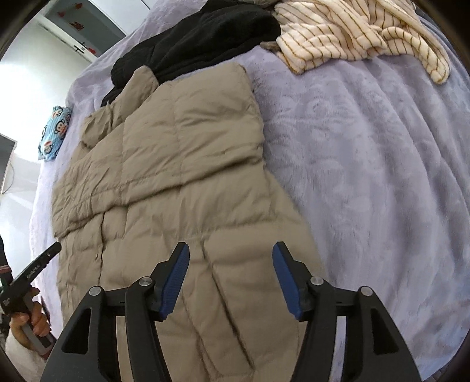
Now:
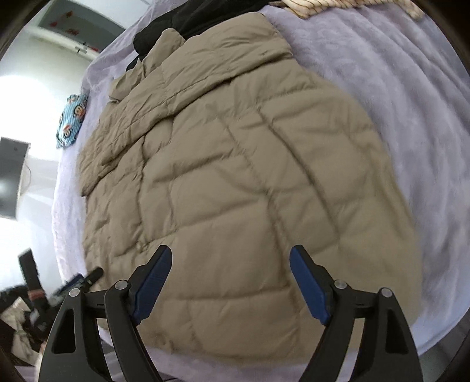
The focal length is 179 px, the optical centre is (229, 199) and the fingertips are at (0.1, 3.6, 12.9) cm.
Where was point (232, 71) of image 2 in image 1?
[184, 175]
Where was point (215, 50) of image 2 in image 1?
[174, 128]
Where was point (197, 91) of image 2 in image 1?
[147, 192]
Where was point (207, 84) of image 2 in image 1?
[156, 187]
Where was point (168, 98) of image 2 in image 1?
[121, 184]
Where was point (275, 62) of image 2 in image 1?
[235, 168]
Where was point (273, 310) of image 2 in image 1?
out of view
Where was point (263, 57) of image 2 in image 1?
[221, 161]
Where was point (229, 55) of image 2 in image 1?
[186, 142]
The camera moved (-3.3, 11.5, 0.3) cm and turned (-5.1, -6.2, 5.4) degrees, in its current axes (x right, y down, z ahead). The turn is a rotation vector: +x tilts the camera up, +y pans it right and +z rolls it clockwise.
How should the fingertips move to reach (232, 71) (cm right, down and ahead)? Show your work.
Match in image 1: (184, 175)
Lens distortion: too large to triangulate
Estimated depth ≈ 17.5 cm
Right of the camera ≈ 0.4 cm
Down from the camera ≈ -15.3 cm
From the fingertips = (right, down, depth) - fingertips = (0.4, -15.3, 17.5) - (0.1, 3.6, 12.9) = (0.3, -18.9, 4.6) cm
Would closing now pinch that exact spot? no
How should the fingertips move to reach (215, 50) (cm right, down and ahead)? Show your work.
Match in image 1: (174, 128)
Lens distortion: too large to triangulate
Estimated depth ≈ 18.9 cm
Right of the camera ≈ -2.1 cm
Down from the camera ≈ -21.1 cm
From the fingertips = (right, down, depth) - fingertips = (-2.1, -21.1, 18.9) - (0.1, 3.6, 12.9) = (-2.2, -24.7, 6.0) cm
Would closing now pinch that exact spot? no
